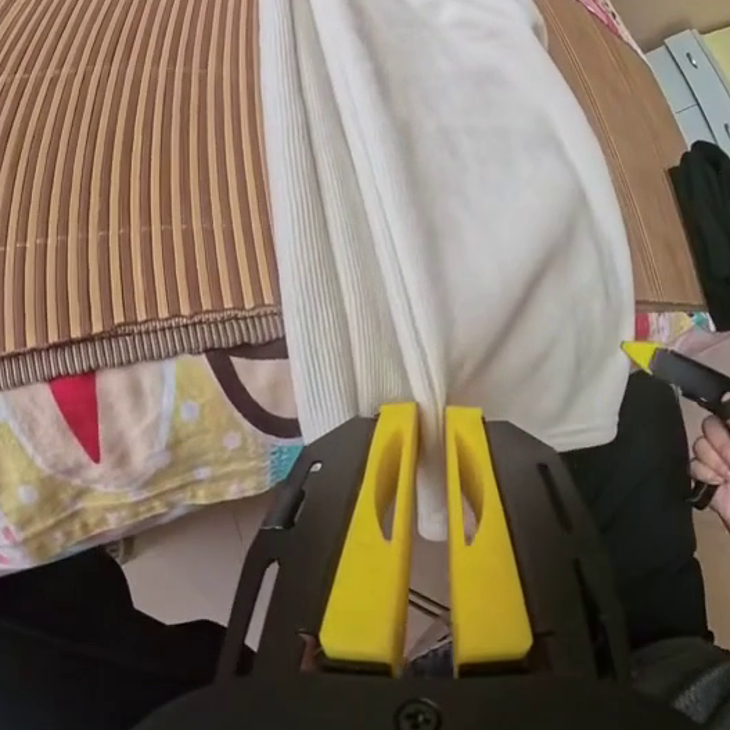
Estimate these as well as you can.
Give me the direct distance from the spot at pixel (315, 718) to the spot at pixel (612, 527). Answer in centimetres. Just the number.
41.1
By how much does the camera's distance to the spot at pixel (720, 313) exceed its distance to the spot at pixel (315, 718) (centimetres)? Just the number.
51.1
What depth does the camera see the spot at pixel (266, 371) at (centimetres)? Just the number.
15.7
